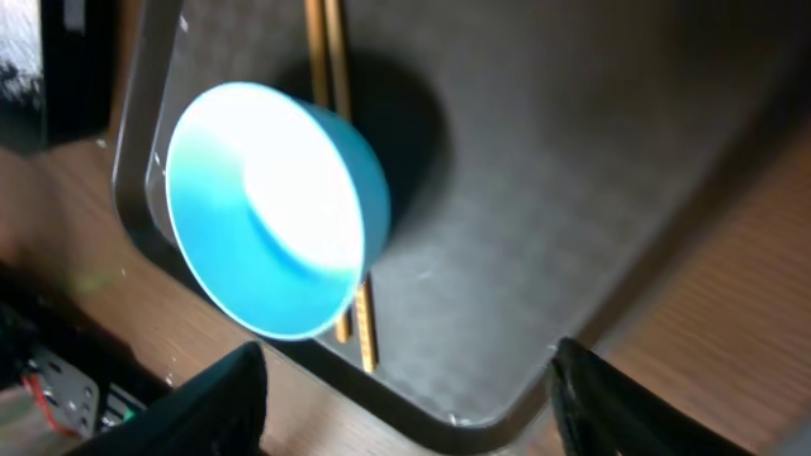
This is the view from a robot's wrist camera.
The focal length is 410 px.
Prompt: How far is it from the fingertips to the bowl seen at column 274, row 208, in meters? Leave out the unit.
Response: 0.169

